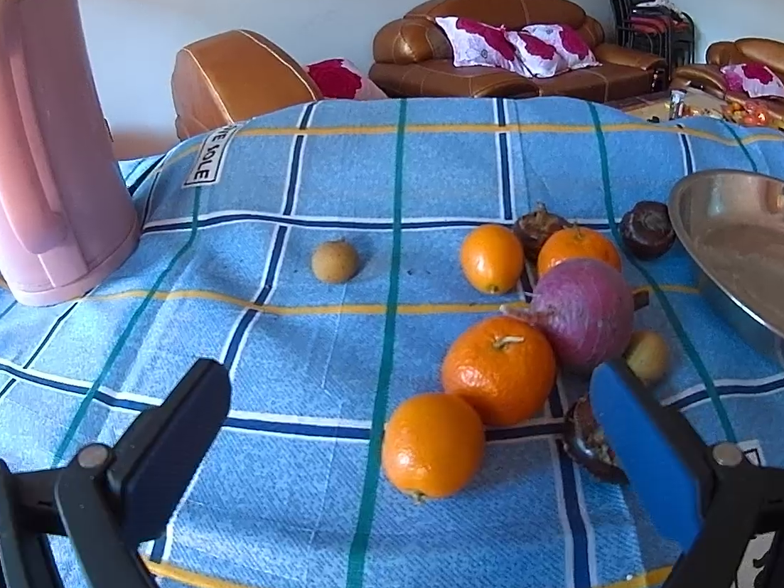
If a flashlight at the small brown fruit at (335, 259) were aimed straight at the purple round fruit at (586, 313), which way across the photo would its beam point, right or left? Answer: right
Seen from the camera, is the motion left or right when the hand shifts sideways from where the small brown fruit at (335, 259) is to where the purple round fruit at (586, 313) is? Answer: right
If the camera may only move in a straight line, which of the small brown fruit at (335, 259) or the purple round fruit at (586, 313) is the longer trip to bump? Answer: the small brown fruit
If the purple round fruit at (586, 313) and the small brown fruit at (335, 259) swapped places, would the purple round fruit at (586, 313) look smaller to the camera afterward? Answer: yes
